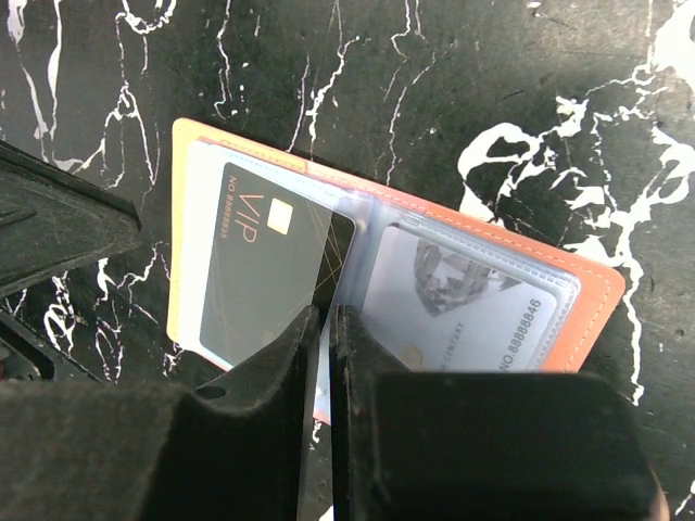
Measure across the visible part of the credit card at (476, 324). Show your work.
Actual size ≈ 5.5 cm
Endpoints: (369, 284), (536, 347)
Size in pixels = √((536 − 369)² + (347 − 284)²) = 178 px
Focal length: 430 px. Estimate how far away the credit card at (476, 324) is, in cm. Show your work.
Depth = focal length × actual size / size in pixels = 430 × 5.5 / 178 = 13.3 cm
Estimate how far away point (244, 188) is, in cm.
15.5
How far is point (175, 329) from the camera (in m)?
0.206
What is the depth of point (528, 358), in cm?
13.0
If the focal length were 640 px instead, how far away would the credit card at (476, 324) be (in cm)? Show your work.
Depth = focal length × actual size / size in pixels = 640 × 5.5 / 178 = 19.8 cm
